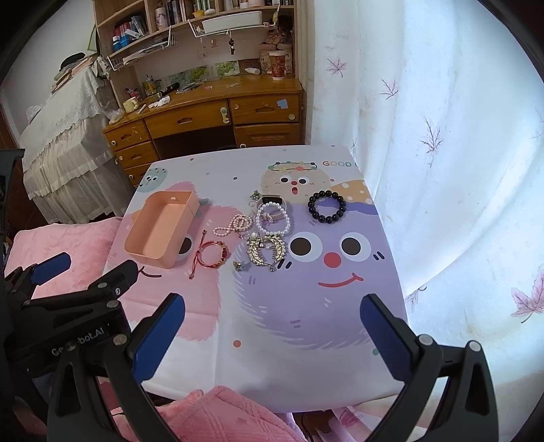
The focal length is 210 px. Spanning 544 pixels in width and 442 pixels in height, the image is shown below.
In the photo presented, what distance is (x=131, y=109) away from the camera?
88.2 centimetres

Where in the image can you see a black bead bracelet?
(326, 206)

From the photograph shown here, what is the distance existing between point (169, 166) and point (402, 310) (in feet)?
2.431

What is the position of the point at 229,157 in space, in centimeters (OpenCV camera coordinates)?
(-13.0, -23.0, 58.6)

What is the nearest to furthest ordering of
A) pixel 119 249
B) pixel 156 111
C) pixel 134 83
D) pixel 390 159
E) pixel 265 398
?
pixel 265 398, pixel 390 159, pixel 119 249, pixel 156 111, pixel 134 83

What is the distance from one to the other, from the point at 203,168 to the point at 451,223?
59.7 centimetres

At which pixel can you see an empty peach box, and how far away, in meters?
(159, 228), 0.448 meters

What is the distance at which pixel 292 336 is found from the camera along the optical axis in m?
0.307

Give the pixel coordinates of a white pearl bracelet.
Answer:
[272, 217]

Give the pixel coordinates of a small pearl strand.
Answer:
(235, 225)

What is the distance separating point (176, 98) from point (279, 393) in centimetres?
128.2

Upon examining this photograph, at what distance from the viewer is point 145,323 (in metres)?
0.075

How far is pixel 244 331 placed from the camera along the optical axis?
31.6 cm

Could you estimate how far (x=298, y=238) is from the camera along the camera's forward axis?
412 mm

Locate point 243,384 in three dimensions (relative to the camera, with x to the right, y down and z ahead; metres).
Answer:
(-0.047, 0.237, 0.266)

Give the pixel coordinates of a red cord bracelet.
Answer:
(211, 254)

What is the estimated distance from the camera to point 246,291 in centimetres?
35.6

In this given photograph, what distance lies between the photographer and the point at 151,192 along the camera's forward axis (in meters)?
0.530

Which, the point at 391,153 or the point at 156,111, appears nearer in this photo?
the point at 391,153

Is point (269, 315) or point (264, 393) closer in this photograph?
point (264, 393)

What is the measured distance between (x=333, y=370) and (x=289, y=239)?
25.8cm

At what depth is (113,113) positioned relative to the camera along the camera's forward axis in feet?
2.686
